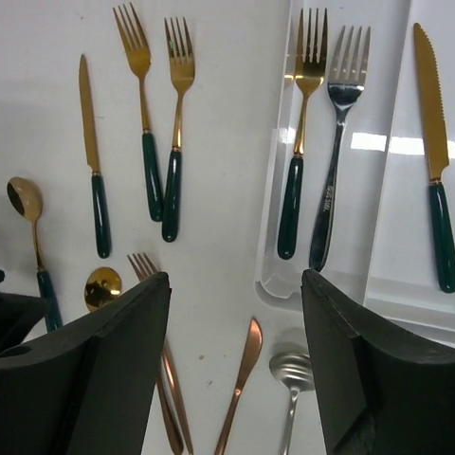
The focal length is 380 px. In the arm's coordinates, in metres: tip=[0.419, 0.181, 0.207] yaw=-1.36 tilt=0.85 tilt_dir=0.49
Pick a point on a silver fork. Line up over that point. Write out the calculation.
Silver fork: pixel (336, 161)
Where the gripper would land: (304, 238)
Error right in the image ≈ 0.027 m
Error up in the image ≈ 0.062 m
Image right, in the arm's axes = (cos(yaw), sin(yaw)) = (cos(-1.36), sin(-1.36)) = (0.209, -0.978)
Image up, in the arm's axes = (-sin(yaw), cos(yaw)) = (0.978, 0.209)
Move = error right × image right + error up × image up = 0.027 × (0.209, -0.978) + 0.062 × (0.978, 0.209) = (0.066, -0.013) m
Target = tip + move = (0.419, 0.181) + (0.066, -0.013) = (0.485, 0.168) m
Length of the move = √(0.066² + (-0.013)²) = 0.067 m
Already lined up (within 0.02 m)? 0.067 ≥ 0.02, so no
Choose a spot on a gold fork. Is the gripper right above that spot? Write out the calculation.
Gold fork: pixel (302, 142)
Where the gripper would land: (304, 238)
Error right in the image ≈ 0.000 m
Error up in the image ≈ 0.078 m
Image right, in the arm's axes = (cos(yaw), sin(yaw)) = (cos(-1.36), sin(-1.36)) = (0.209, -0.978)
Image up, in the arm's axes = (-sin(yaw), cos(yaw)) = (0.978, 0.209)
Move = error right × image right + error up × image up = 0.000 × (0.209, -0.978) + 0.078 × (0.978, 0.209) = (0.076, 0.016) m
Target = tip + move = (0.419, 0.181) + (0.076, 0.016) = (0.495, 0.197) m
Length of the move = √(0.076² + 0.016²) = 0.078 m
Lined up (within 0.02 m)? 0.078 ≥ 0.02, so no
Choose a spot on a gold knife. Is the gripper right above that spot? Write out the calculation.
Gold knife: pixel (436, 161)
Where the gripper would land: (304, 238)
Error right in the image ≈ 0.098 m
Error up in the image ≈ 0.059 m
Image right, in the arm's axes = (cos(yaw), sin(yaw)) = (cos(-1.36), sin(-1.36)) = (0.209, -0.978)
Image up, in the arm's axes = (-sin(yaw), cos(yaw)) = (0.978, 0.209)
Move = error right × image right + error up × image up = 0.098 × (0.209, -0.978) + 0.059 × (0.978, 0.209) = (0.078, -0.084) m
Target = tip + move = (0.419, 0.181) + (0.078, -0.084) = (0.497, 0.097) m
Length of the move = √(0.078² + (-0.084)²) = 0.115 m
Lined up (within 0.02 m)? 0.115 ≥ 0.02, so no
